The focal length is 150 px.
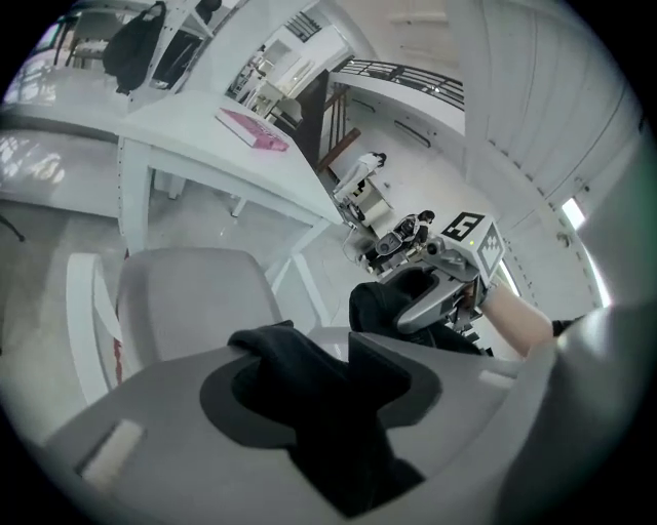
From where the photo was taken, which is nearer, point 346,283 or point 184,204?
point 184,204

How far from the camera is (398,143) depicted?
3.218m

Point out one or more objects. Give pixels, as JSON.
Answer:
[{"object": "black cloth", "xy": [309, 395]}]

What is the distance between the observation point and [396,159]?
10.789ft

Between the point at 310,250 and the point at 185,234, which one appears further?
the point at 310,250

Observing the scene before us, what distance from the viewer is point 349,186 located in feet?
9.668

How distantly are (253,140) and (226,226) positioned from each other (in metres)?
0.959

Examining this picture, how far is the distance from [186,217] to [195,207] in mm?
134

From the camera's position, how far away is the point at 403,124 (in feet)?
8.901

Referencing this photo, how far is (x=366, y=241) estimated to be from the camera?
2988 mm

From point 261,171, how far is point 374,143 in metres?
4.771

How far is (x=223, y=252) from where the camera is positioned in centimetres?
48.0

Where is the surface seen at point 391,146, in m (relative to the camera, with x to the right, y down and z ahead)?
(1.785, -2.992, 3.336)

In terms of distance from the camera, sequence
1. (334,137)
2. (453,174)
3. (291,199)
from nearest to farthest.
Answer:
(291,199)
(453,174)
(334,137)

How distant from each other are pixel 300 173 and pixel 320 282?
1314 mm

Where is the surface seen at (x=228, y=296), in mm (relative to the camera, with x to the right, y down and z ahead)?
(-279, 110, 405)

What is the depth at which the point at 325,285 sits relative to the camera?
171.2cm

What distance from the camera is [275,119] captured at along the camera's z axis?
200.8cm
